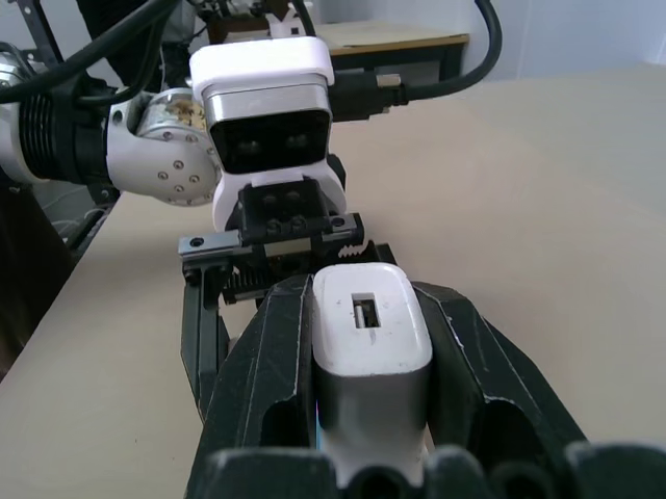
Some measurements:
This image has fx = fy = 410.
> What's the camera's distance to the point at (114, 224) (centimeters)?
32.6 cm
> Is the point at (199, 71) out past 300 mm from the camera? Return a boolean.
False
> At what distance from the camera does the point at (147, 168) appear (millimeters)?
223 mm
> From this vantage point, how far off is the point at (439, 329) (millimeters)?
75 mm
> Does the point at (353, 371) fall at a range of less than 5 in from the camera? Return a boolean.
True
